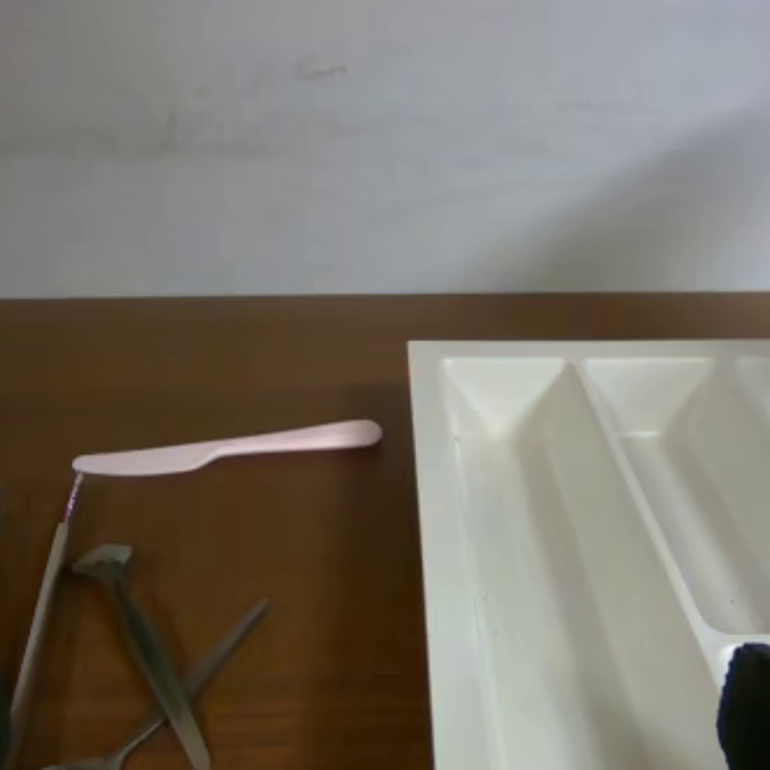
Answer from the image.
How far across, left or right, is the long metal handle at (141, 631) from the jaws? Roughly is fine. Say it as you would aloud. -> Left four inches.
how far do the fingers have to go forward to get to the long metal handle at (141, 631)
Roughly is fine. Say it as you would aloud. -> Seven inches.
